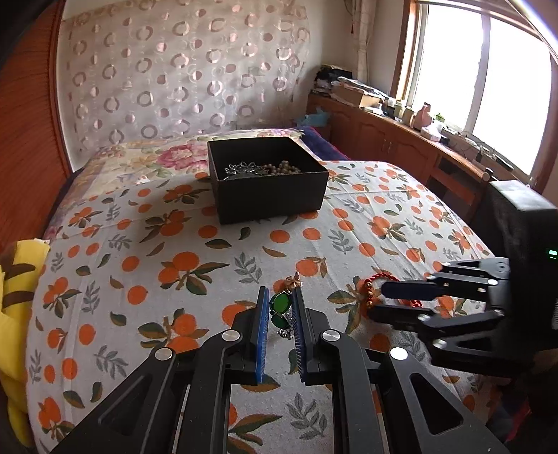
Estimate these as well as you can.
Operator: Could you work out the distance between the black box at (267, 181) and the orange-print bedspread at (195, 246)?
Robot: 9.9 cm
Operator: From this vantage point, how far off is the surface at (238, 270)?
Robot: 19.8 cm
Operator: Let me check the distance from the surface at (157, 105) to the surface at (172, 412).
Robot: 212.2 cm
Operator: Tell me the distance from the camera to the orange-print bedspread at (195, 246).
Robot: 21.3 cm
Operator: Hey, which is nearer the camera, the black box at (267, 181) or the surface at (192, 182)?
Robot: the black box at (267, 181)
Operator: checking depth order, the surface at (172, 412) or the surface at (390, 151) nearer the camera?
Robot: the surface at (172, 412)
